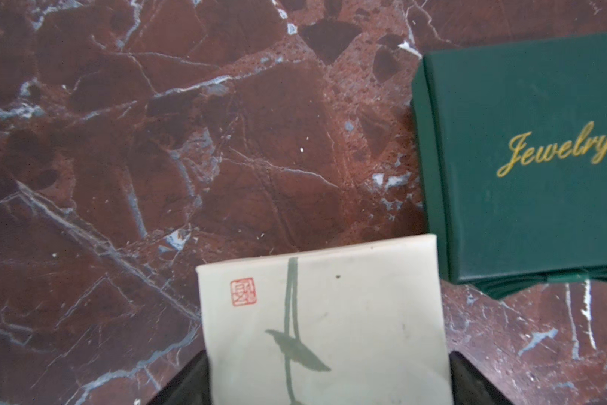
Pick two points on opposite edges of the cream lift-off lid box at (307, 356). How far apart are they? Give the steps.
True size ≈ 8.2 cm
Edge pixels: (209, 367), (445, 341)
Apparent size = sqrt((445 - 209)^2 + (367 - 341)^2) = 237 px
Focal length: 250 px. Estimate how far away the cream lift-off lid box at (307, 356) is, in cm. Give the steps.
Distance = focal length * true size / apparent size = 250 * 8.2 / 237 = 8.6 cm
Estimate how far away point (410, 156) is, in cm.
13.1
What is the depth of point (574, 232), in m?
0.092
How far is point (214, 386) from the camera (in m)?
0.087
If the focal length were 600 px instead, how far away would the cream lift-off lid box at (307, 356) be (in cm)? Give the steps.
Distance = focal length * true size / apparent size = 600 * 8.2 / 237 = 20.8 cm
